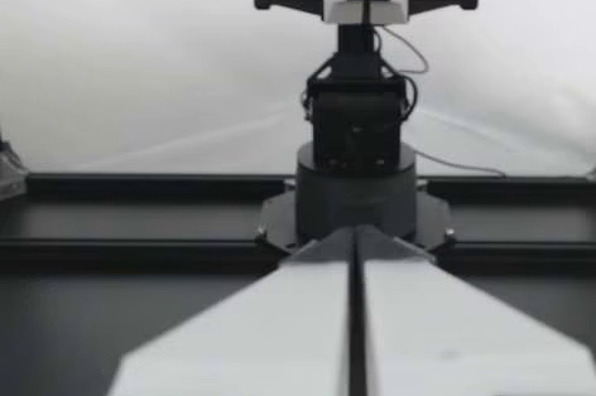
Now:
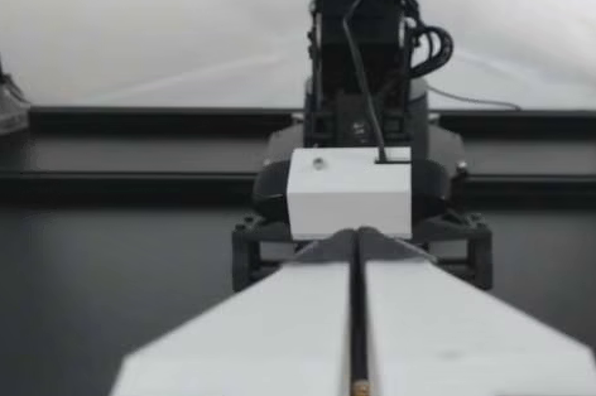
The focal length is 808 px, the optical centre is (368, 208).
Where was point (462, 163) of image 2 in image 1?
[450, 230]
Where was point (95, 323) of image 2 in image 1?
[90, 393]
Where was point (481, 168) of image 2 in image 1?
[468, 235]
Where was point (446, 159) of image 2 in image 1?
[433, 225]
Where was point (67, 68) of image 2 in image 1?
[65, 135]
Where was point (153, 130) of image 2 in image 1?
[148, 196]
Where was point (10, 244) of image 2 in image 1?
[7, 312]
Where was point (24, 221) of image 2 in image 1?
[21, 289]
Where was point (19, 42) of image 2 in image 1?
[18, 110]
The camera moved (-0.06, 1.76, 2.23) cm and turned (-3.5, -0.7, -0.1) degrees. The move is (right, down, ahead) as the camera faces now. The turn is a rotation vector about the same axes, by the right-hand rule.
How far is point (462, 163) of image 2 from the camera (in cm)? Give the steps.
Match in image 1: (450, 230)
Lens distortion: small
Without the rotation = (450, 230) rotated by (3.5, 0.7, 0.1) degrees = (460, 181)
Disparity in y = 181 - 163 = 18 px
Pixels from centre = 181 - 208 = -27 px
Depth = (focal length × move down - pixels from centre × move ahead) / disparity = (808 × 1.76 - (-27) × 2.23) / 18 = (1422.08 - (-60.21)) / 18 = 1482.29 / 18 = 82.3 cm
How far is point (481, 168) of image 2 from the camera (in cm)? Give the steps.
Match in image 1: (468, 235)
Lens distortion: small
Without the rotation = (468, 235) rotated by (3.5, 0.7, 0.1) degrees = (478, 186)
Disparity in y = 186 - 168 = 18 px
Pixels from centre = 186 - 208 = -22 px
Depth = (focal length × move down - pixels from centre × move ahead) / disparity = (808 × 1.76 - (-22) × 2.23) / 18 = (1422.08 - (-49.06)) / 18 = 1471.14 / 18 = 81.7 cm
